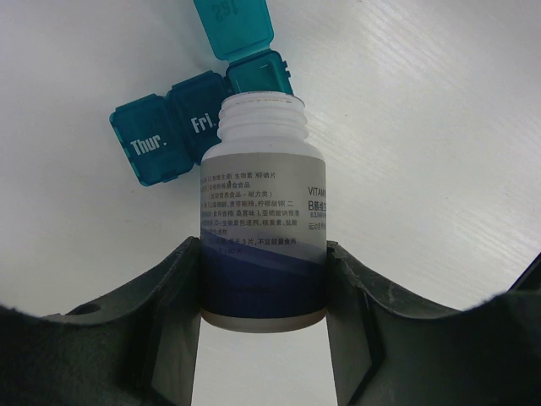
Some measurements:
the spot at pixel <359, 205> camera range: 20.2 cm
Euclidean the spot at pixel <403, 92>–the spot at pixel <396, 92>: 0.4 cm
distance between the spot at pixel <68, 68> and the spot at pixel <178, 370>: 15.7 cm
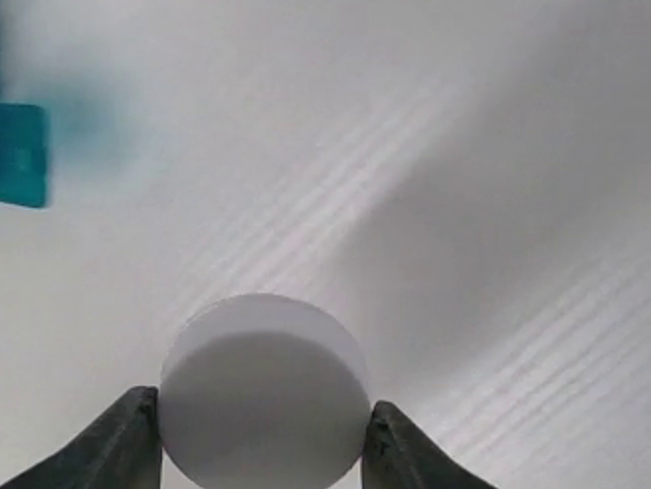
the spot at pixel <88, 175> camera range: 24.7 cm
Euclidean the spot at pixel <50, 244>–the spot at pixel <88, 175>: 2.8 cm
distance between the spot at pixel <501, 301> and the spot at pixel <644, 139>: 5.7 cm
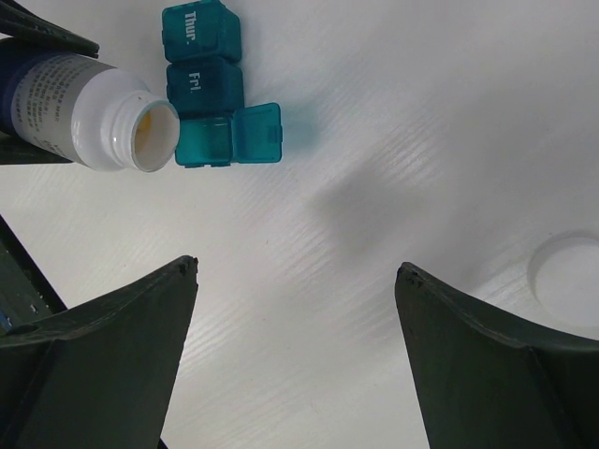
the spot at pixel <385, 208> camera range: 19.9 cm
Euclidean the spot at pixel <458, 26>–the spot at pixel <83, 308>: 19.0 cm
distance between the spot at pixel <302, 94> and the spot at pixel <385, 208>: 7.8 cm
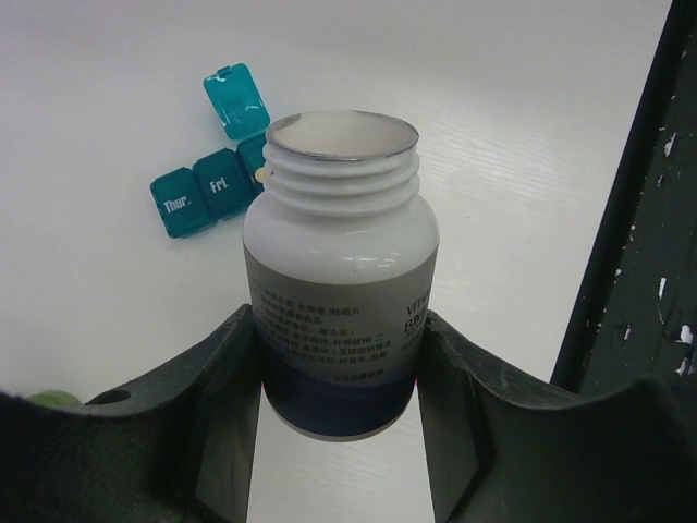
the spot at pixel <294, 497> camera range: 27.4 cm
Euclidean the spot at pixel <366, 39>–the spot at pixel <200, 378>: 26.9 cm
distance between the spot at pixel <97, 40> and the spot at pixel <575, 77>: 32.4 cm
